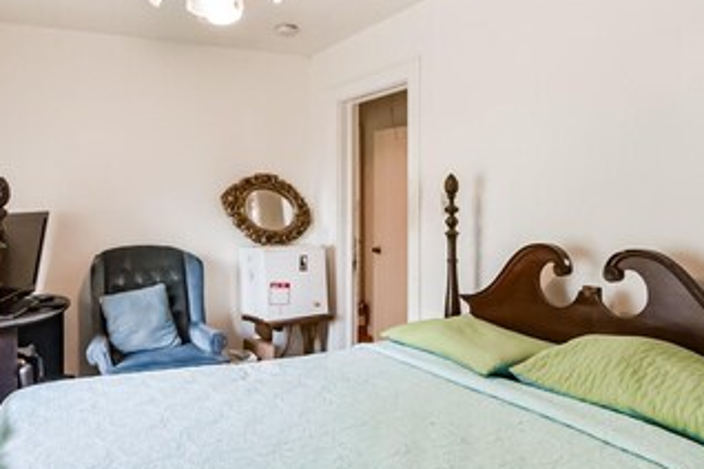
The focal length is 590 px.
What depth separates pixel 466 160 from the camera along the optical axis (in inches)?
119

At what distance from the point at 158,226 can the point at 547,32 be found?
2.59m

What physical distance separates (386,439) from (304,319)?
2.32m

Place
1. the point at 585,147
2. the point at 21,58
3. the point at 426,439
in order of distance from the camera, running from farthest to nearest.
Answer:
1. the point at 21,58
2. the point at 585,147
3. the point at 426,439

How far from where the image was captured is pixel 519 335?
2.50 m

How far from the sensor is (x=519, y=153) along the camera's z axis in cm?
274

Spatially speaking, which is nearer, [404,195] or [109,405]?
[109,405]

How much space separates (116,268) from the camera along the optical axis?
11.6 ft

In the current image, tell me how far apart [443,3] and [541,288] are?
5.04 feet

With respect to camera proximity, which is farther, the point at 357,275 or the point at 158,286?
the point at 357,275

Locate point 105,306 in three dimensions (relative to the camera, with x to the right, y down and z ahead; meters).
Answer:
(-1.46, 0.42, 3.33)

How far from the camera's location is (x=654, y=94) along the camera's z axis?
2235 millimetres

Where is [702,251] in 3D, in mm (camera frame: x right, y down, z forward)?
(1121, 42, 2135)

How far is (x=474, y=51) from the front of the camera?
9.61 ft

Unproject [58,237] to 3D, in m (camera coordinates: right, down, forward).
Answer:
(-1.85, 0.02, 3.48)

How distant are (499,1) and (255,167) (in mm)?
2051

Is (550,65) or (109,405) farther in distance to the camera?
(550,65)

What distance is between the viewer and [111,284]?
138 inches

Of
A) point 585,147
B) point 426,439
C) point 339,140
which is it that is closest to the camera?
point 426,439

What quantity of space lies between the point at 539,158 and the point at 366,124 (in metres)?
2.02

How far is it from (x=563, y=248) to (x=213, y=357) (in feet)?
6.16

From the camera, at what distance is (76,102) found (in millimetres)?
3504

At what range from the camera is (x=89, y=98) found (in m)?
3.55
